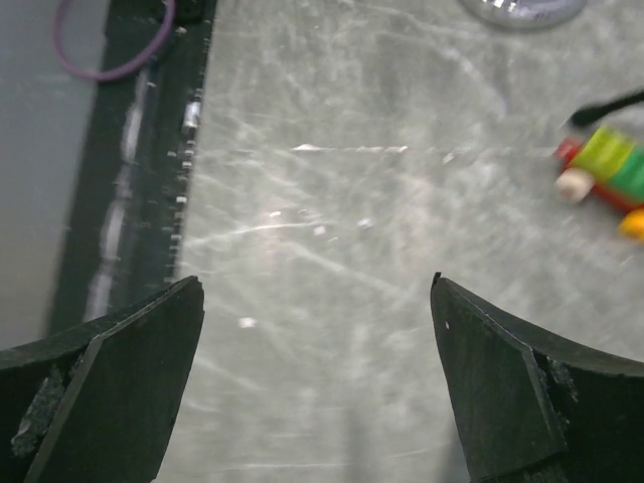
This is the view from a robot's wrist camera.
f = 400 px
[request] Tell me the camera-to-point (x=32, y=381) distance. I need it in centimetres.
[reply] 6.6
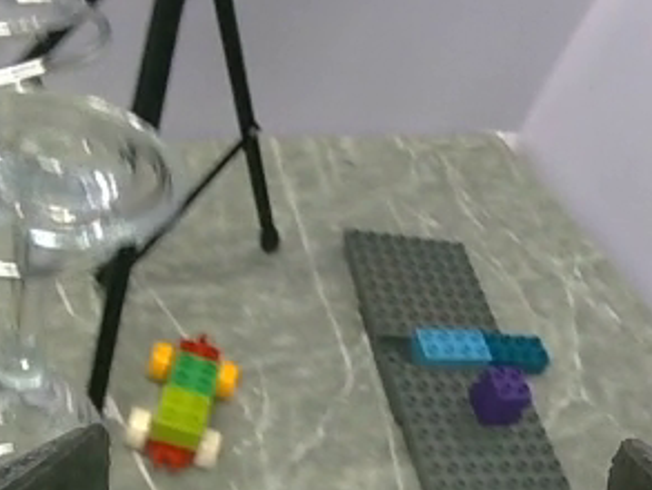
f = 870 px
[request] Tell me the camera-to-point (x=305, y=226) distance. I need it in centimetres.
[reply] 83.9
